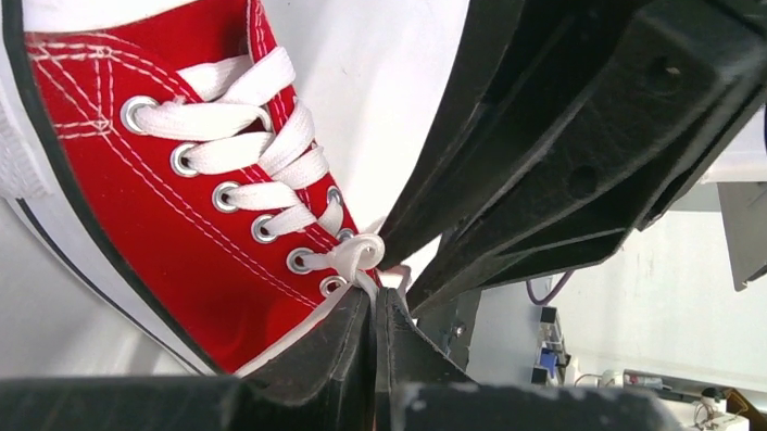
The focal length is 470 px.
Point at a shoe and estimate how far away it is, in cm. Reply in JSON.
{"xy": [131, 115], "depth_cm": 12.0}
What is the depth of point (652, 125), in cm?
10.7
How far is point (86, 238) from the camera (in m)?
0.126
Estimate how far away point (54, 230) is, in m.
0.125
